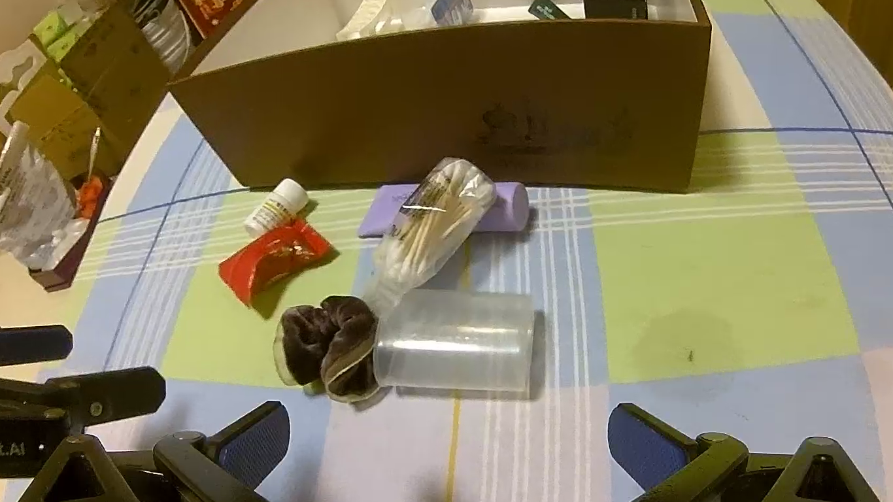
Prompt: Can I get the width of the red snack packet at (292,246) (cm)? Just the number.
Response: 3.1

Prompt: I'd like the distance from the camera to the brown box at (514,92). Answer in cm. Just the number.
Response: 24.1

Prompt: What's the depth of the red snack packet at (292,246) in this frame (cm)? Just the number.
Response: 30.5

